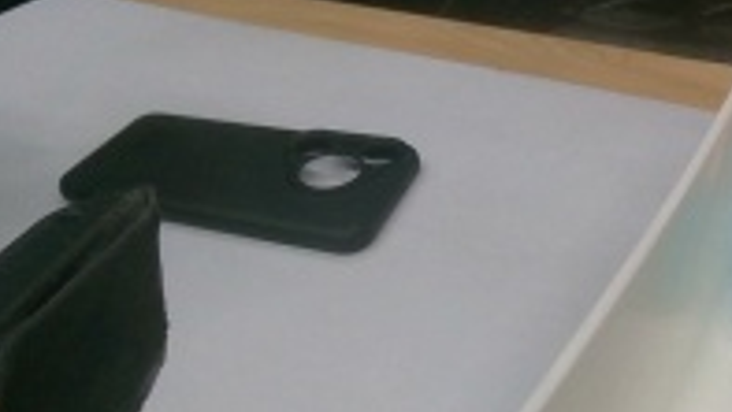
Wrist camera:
**what depth is the spot at pixel (295,64) at
In millimeters, please.**
499

**what depth is the white tray near (596,358) at
In millimeters, please.**
161

**what depth is the spot at pixel (484,116) at
In millimeters, please.**
419

**what depth is the spot at pixel (644,406) at
In millimeters, please.**
210

**what depth is the spot at pixel (681,50) at
In millimeters, please.**
1787

**what depth is the spot at pixel (588,9) at
In millimeters, please.**
2002

